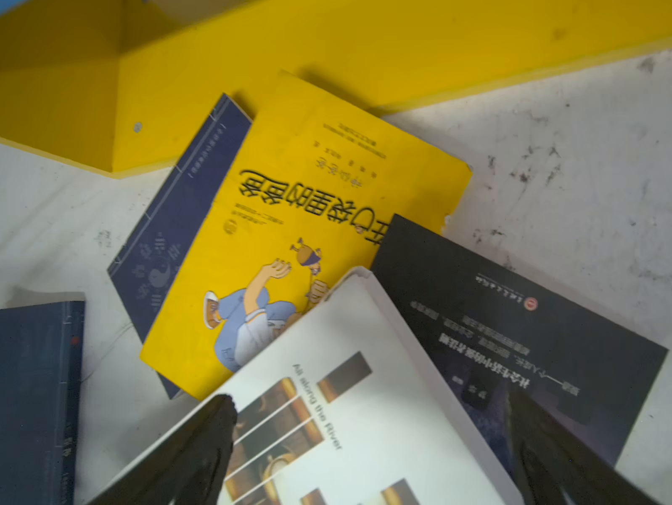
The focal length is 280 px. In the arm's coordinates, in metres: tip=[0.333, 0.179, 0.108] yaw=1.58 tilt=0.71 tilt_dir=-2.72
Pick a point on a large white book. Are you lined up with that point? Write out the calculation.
Large white book: pixel (360, 394)
Going straight down, the gripper lands at: (385, 380)
Gap right in the picture ≈ -0.012 m
Gap up in the picture ≈ -0.007 m
Picture right, in the arm's axes = (cos(yaw), sin(yaw)) = (cos(1.58), sin(1.58)) = (-0.009, 1.000)
Picture up, in the arm's axes = (-sin(yaw), cos(yaw)) = (-1.000, -0.009)
Move = gap right × picture right + gap up × picture up = -0.012 × (-0.009, 1.000) + (-0.007) × (-1.000, -0.009) = (0.007, -0.012) m
Target = tip + move = (0.333, 0.179) + (0.007, -0.012) = (0.340, 0.167) m
Length of the move = √(0.007² + (-0.012)²) = 0.014 m
Lined up (within 0.02 m)? 0.014 < 0.02, so yes
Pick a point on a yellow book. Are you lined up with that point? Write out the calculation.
Yellow book: pixel (307, 209)
Going straight down, the gripper lands at: (385, 380)
Gap right in the picture ≈ -0.060 m
Gap up in the picture ≈ 0.087 m
Picture right, in the arm's axes = (cos(yaw), sin(yaw)) = (cos(1.58), sin(1.58)) = (-0.009, 1.000)
Picture up, in the arm's axes = (-sin(yaw), cos(yaw)) = (-1.000, -0.009)
Move = gap right × picture right + gap up × picture up = -0.060 × (-0.009, 1.000) + 0.087 × (-1.000, -0.009) = (-0.086, -0.061) m
Target = tip + move = (0.333, 0.179) + (-0.086, -0.061) = (0.247, 0.118) m
Length of the move = √((-0.086)² + (-0.061)²) = 0.105 m
Lined up (within 0.02 m)? 0.105 ≥ 0.02, so no
